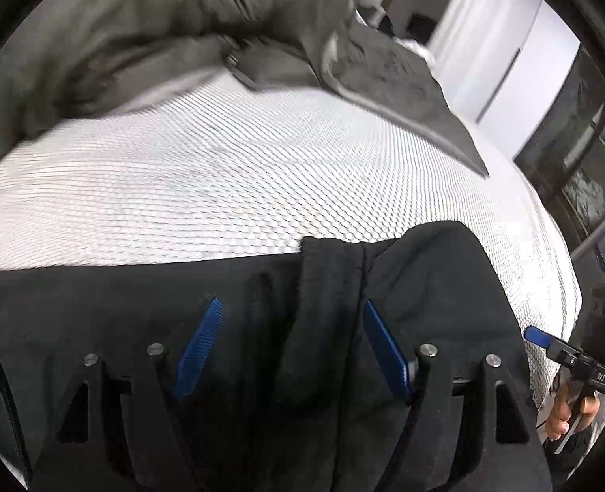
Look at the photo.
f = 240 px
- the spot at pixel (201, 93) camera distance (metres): 0.342
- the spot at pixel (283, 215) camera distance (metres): 0.222
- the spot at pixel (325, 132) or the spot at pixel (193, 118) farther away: spot at pixel (325, 132)
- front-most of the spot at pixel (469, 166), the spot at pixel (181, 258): spot at pixel (181, 258)
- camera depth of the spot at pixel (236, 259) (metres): 0.176
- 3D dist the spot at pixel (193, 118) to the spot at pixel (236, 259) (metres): 0.255
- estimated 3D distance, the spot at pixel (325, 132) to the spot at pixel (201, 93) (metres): 0.236
